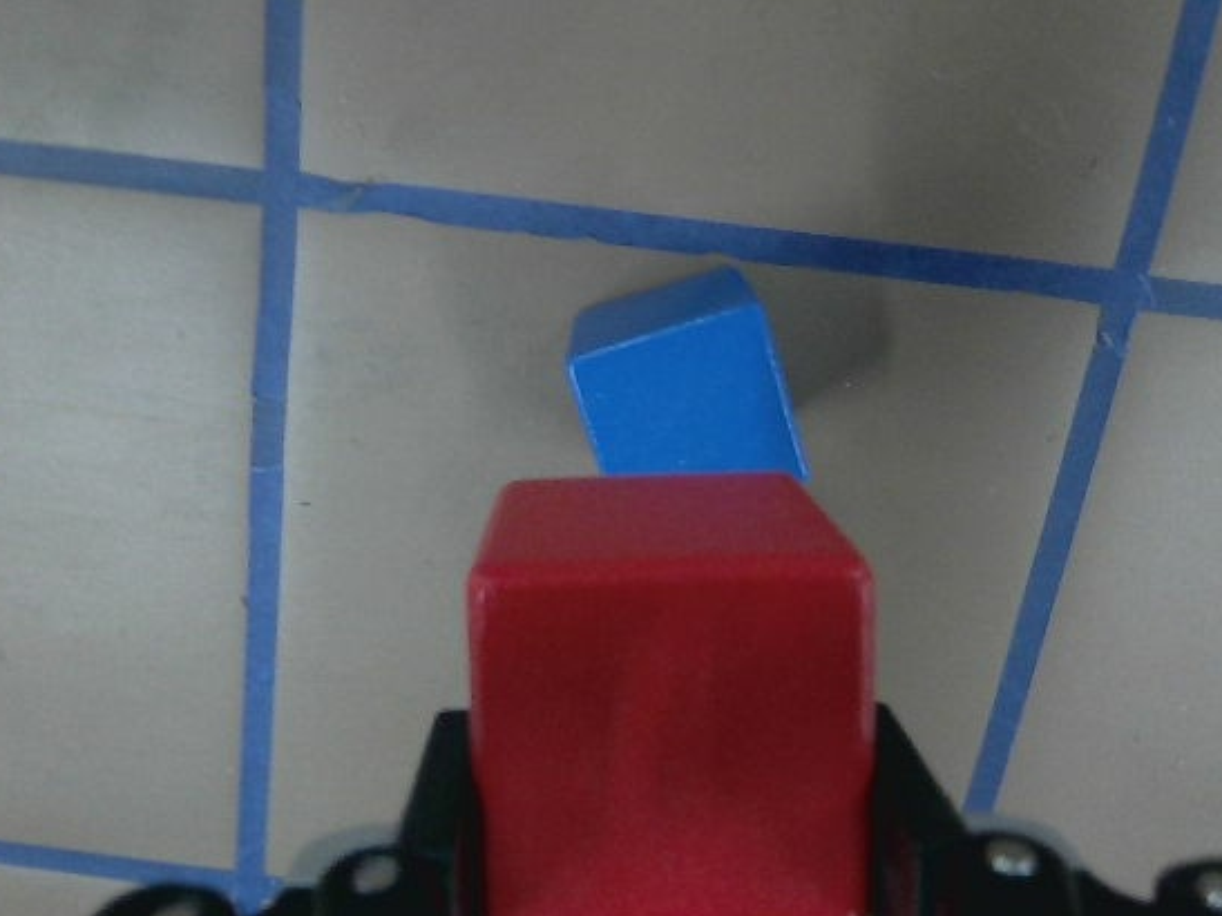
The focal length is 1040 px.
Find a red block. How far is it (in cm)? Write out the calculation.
Pixel: (675, 711)
Opposite edges: (474, 699), (872, 699)
Size in the image = 872 − 474 = 398 px
Physical size ≈ 4.9 cm
Distance = focal length × physical size / size in the image = 1040 × 4.9 / 398 = 12.8 cm
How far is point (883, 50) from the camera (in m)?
0.27
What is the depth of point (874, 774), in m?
0.13
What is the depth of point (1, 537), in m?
0.32
